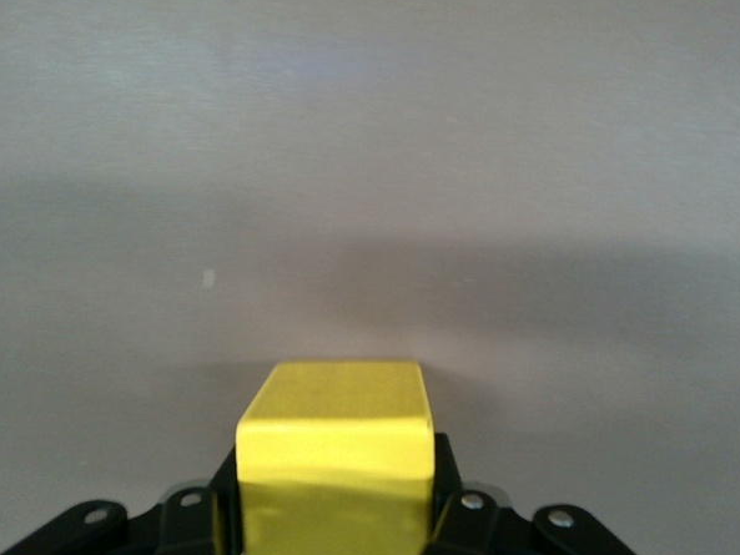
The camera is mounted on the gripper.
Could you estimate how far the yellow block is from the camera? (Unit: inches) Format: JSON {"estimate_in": 4.7}
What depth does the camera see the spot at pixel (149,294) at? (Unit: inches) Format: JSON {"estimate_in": 6.4}
